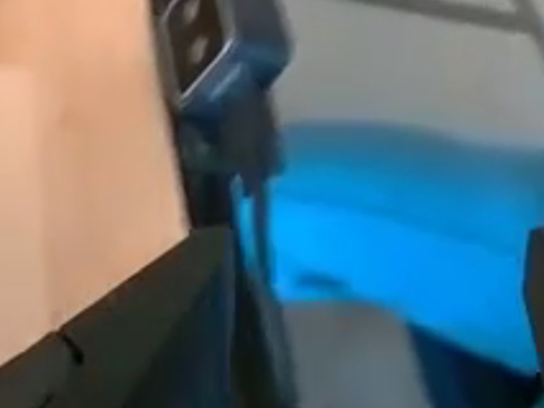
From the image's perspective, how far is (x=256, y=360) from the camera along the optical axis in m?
0.29

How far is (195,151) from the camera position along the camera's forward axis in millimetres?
316

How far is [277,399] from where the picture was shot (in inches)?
11.26

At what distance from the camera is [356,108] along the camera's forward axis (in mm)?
1636

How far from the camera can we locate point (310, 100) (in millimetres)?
1594

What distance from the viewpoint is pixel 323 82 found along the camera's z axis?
1.63 metres

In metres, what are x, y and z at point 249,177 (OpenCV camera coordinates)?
(-0.008, -0.010, 0.294)

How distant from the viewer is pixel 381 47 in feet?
5.82

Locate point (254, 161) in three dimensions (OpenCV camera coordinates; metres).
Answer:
(-0.006, -0.015, 0.293)

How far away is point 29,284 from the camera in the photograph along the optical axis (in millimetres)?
266

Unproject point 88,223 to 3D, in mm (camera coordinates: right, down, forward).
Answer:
(-62, 6, 285)

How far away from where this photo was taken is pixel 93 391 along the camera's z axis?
0.215 ft
